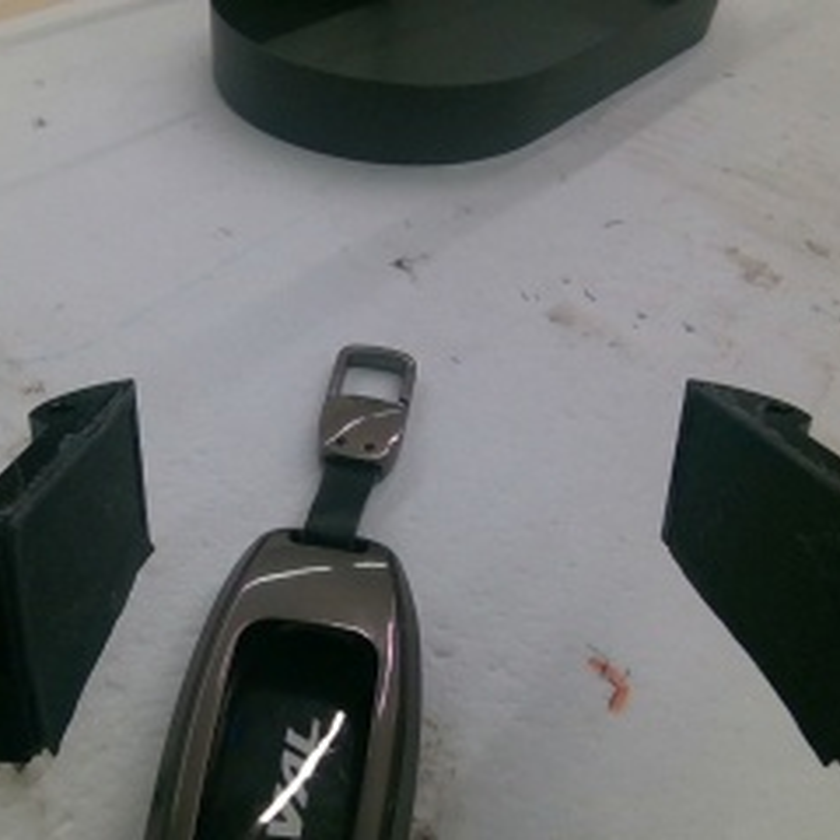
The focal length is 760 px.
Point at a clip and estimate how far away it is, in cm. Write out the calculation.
Pixel: (362, 421)
Edge pixels: (325, 396), (403, 415)
Apparent span = sqrt((403 - 325)^2 + (415 - 396)^2) = 80 px
Actual span: about 2.0 cm
Distance = focal length * actual span / apparent span = 760 * 2.0 / 80 = 19.0 cm
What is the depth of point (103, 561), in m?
0.089
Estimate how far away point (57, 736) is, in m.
0.077
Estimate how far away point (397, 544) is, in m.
0.171
